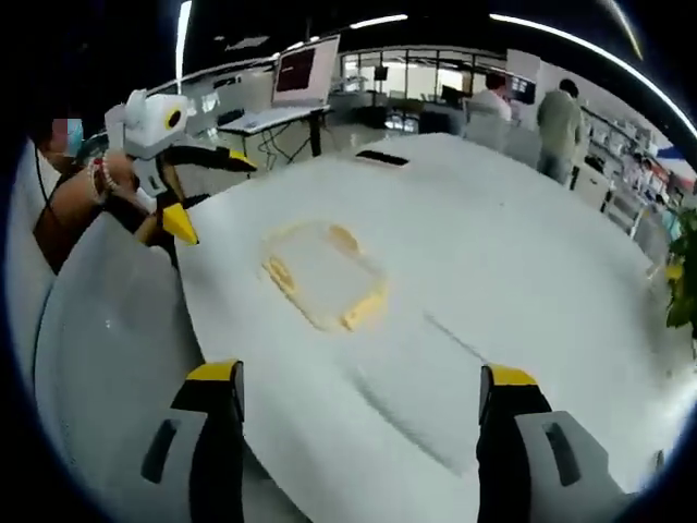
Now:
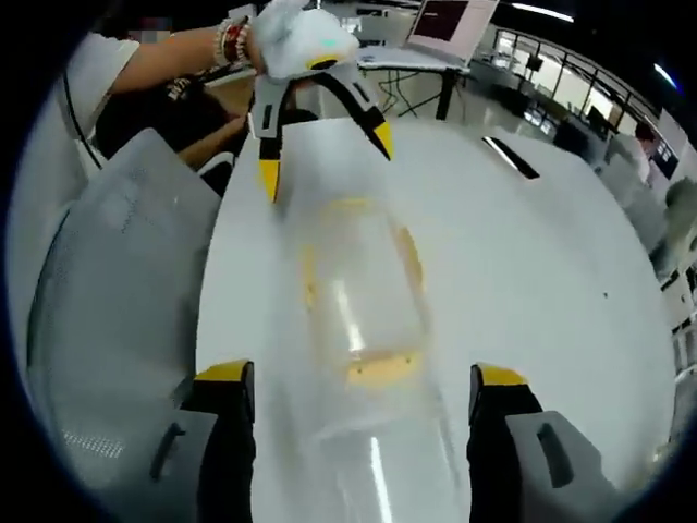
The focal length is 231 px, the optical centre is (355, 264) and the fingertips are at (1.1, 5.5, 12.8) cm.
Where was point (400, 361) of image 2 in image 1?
[375, 295]
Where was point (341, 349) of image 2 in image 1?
[327, 311]
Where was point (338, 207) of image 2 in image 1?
[273, 236]
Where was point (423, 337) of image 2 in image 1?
[379, 280]
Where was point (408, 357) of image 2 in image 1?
[379, 290]
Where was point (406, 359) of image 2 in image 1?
[378, 292]
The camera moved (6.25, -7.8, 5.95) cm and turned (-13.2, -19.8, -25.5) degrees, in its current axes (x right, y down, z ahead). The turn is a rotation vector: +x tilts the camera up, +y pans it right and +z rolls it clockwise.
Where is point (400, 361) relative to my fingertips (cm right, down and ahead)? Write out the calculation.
Same point in image 1: (375, 295)
Lens distortion: small
With the camera's turn undone = (375, 295) rotated by (13.2, 19.8, 25.5) degrees = (453, 268)
Parallax in y = 268 − 361 = -93 px
Pixels from centre = 268 − 264 = 4 px
Depth = (focal length × move down − pixels from centre × move ahead) / parallax = (231 × (-7.8) − 4 × 5.95) / (-93) = (-1801.8 − 23.8) / (-93) = -1825.6 / (-93) = 19.6 cm
Right of the camera ≈ 4.1 cm
Down from the camera ≈ 8.8 cm
From the fingertips = (right, down, depth) − fingertips = (4.1, 8.8, 19.6) − (1.1, 5.5, 12.8) = (3.0, 3.3, 6.8) cm
Would closing now pinch that exact spot? no
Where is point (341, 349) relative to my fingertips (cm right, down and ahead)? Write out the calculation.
Same point in image 1: (327, 311)
Lens distortion: small
With the camera's turn undone = (327, 311) rotated by (13.2, 19.8, 25.5) degrees = (400, 260)
Parallax in y = 260 − 349 = -89 px
Pixels from centre = 260 − 264 = -4 px
Depth = (focal length × move down − pixels from centre × move ahead) / parallax = (231 × (-7.8) − (-4) × 5.95) / (-89) = (-1801.8 − (-23.8)) / (-89) = -1778 / (-89) = 20.0 cm
Right of the camera ≈ -1.3 cm
Down from the camera ≈ 7.7 cm
From the fingertips = (right, down, depth) − fingertips = (-1.3, 7.7, 20.0) − (1.1, 5.5, 12.8) = (-2.4, 2.2, 7.2) cm
Would closing now pinch that exact spot? no
